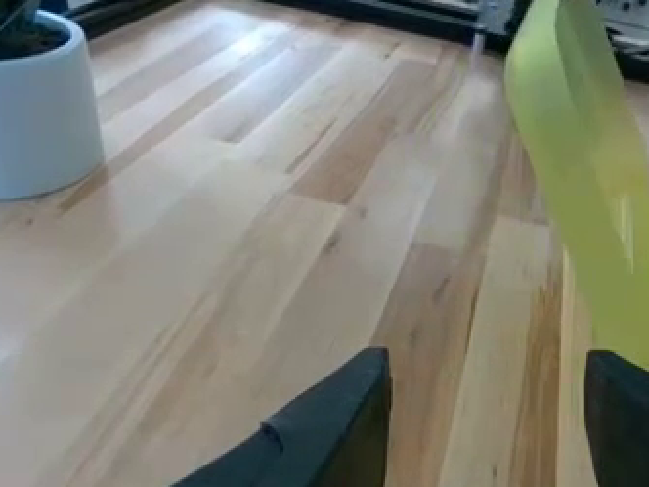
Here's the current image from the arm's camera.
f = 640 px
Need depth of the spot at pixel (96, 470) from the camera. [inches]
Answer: 8.8 inches
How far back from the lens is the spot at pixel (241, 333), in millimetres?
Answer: 285 millimetres
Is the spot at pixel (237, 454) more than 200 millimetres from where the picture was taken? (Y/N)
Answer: N
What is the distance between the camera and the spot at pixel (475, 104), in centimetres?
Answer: 53.7 centimetres
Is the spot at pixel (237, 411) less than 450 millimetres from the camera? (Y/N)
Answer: Y
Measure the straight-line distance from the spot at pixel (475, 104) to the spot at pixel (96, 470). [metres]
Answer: 0.422 metres
